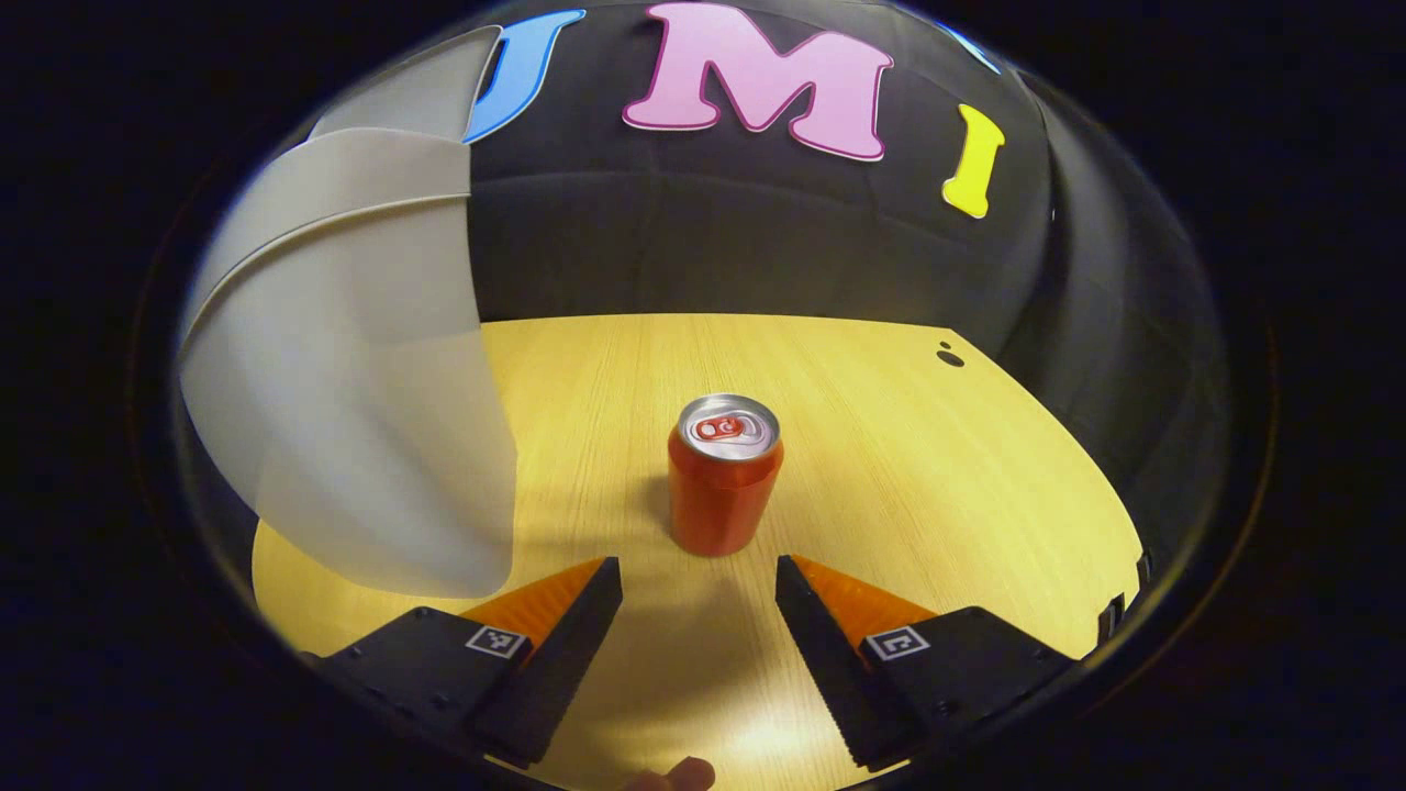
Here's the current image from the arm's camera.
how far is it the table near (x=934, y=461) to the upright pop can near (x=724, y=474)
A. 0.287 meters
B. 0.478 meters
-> A.
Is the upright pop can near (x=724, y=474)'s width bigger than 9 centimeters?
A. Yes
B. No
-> B.
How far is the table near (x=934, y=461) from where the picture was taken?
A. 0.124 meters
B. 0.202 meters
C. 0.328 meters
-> C.
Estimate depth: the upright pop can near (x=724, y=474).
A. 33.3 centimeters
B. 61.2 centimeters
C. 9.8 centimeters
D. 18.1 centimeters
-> D.
